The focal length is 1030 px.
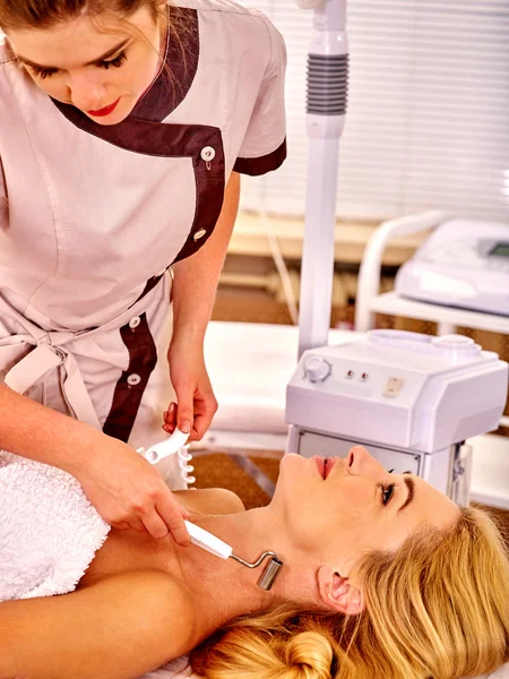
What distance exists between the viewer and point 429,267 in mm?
3090

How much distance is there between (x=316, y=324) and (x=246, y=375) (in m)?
0.56

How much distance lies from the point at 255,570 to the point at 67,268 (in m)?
0.56

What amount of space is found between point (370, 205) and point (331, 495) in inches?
101

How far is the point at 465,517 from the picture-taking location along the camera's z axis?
1.69 m

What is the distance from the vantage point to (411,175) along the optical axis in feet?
13.1

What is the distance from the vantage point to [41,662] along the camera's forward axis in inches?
52.5

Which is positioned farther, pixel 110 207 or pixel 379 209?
pixel 379 209

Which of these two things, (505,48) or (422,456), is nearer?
(422,456)

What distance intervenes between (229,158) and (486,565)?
766 mm

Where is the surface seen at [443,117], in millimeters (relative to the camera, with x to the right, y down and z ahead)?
(719, -843, 3896)

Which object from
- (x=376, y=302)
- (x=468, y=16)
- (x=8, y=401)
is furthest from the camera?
(x=468, y=16)

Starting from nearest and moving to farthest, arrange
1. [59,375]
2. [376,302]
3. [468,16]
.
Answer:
[59,375] → [376,302] → [468,16]

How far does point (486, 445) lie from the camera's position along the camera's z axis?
285cm

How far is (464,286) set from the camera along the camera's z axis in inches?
118

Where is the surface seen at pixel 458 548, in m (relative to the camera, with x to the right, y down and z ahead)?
(0.32, 0.33, 1.62)

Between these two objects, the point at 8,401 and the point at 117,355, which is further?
the point at 117,355

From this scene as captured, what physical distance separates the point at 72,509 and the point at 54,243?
0.40 metres

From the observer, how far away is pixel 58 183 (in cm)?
147

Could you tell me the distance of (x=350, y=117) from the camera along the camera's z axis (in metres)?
3.96

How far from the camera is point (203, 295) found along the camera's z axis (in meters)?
1.87

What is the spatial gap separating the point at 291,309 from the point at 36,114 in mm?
2506

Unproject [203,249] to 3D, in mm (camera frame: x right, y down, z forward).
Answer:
(-94, -165, 1885)
